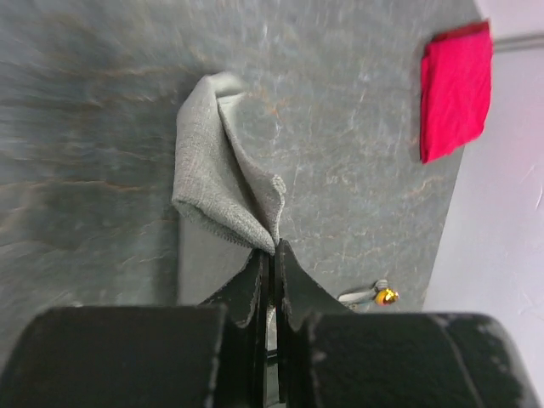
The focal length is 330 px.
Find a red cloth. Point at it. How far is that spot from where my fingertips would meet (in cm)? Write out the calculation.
Where the fingertips would meet: pixel (272, 247), depth ≈ 14.9 cm
Red cloth: pixel (456, 63), depth ≈ 60.5 cm
Ahead = object depth - fingertip depth = 60.5 - 14.9 = 45.6 cm
Right of the fingertips ≈ 33.1 cm
Down from the fingertips ≈ -28.0 cm
Straight-line distance = sqrt(ahead^2 + right^2 + down^2) = sqrt(45.6^2 + 33.1^2 + (-28.0)^2) = 62.9 cm
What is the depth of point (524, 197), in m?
0.734
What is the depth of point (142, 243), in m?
0.299
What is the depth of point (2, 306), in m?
0.236
